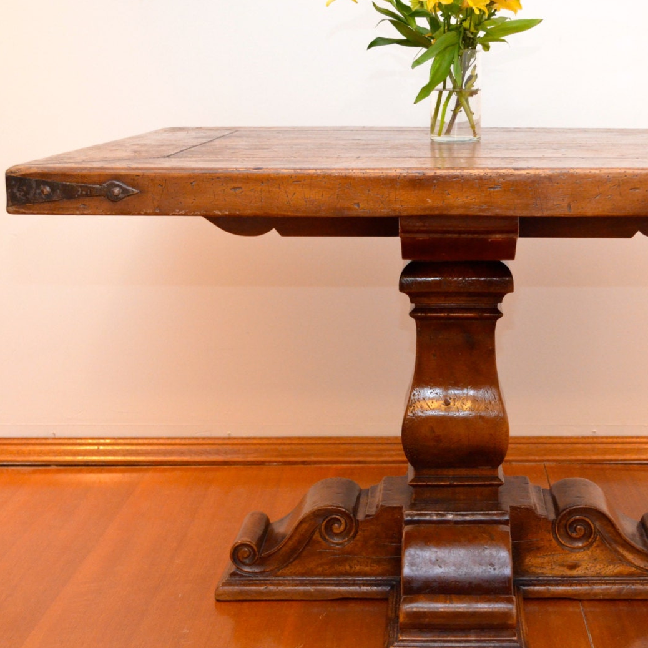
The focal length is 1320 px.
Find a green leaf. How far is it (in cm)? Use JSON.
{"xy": [510, 27], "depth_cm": 211.6}
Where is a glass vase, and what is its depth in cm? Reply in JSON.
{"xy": [458, 103], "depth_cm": 216.1}
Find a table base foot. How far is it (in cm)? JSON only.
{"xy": [455, 559], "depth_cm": 206.4}
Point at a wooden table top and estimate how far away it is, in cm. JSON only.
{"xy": [466, 173], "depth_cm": 181.1}
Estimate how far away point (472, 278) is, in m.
2.028
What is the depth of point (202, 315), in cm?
269.6
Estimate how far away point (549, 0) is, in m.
2.567
